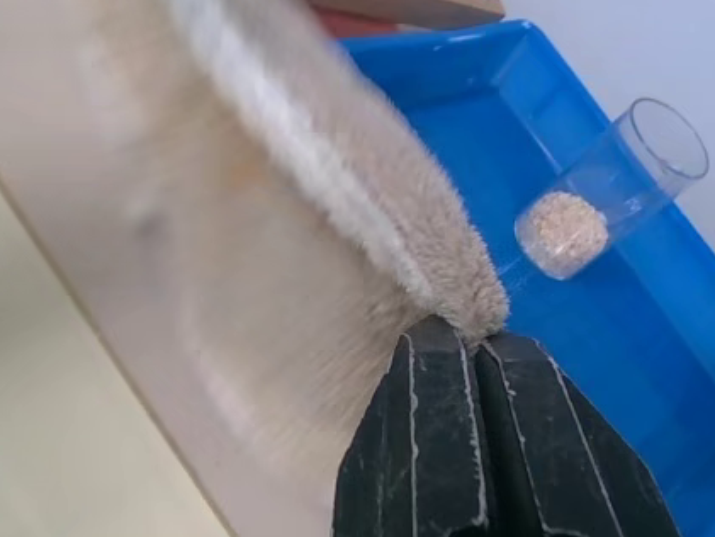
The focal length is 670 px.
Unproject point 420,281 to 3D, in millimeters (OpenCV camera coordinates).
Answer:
(9, 2, 94)

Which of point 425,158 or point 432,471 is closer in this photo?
point 432,471

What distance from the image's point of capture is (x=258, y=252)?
125 mm

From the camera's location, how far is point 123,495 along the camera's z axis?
0.954 feet

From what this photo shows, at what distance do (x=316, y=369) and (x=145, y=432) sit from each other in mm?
213

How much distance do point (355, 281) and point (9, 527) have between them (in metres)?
0.229

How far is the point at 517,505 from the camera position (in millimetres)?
62

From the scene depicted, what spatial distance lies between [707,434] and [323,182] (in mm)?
440

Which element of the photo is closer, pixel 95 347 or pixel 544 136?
pixel 95 347

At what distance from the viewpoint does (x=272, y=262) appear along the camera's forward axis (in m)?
0.122

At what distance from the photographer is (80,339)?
31.7cm

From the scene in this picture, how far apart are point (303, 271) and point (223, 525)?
0.226 m

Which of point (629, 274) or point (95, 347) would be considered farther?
point (629, 274)

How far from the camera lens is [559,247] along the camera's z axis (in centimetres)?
41.6

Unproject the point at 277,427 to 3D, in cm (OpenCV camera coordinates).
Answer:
(-1.5, 3.1, 13.2)

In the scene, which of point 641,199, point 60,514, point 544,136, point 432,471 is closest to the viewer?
point 432,471

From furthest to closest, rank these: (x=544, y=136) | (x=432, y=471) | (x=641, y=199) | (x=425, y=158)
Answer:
(x=544, y=136), (x=641, y=199), (x=425, y=158), (x=432, y=471)

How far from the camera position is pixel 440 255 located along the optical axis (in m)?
0.096

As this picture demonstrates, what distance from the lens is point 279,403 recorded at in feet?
0.429

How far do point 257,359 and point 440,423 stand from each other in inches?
2.80

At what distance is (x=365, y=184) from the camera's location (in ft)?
0.320

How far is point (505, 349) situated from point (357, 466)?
25mm

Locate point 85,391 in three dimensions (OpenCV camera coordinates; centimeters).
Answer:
(-11.9, 5.4, 30.5)
